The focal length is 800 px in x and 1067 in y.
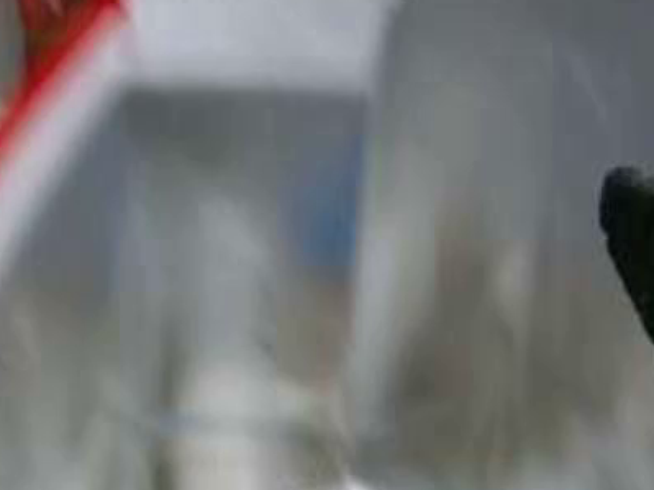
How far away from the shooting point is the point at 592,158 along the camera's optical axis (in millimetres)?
361

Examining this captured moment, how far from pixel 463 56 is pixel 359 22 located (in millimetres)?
48

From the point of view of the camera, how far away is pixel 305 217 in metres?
0.371

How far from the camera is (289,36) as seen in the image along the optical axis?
339mm

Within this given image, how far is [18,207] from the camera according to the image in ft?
0.753

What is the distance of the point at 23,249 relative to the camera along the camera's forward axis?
23.5cm

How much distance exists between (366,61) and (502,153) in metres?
0.075

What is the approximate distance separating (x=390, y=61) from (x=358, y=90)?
0.056 feet

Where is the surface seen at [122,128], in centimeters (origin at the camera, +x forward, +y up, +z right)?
(30.1, 3.4, -8.0)

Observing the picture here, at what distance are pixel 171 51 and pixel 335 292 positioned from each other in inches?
4.94

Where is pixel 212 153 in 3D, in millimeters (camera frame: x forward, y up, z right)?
(340, 30, -50)

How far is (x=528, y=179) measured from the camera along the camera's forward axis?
380 mm

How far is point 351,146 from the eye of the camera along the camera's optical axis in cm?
36.1

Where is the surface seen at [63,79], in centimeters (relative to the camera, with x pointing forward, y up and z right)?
(25.6, 4.1, -8.9)

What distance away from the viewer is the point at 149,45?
12.18 inches

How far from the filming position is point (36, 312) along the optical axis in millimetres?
249
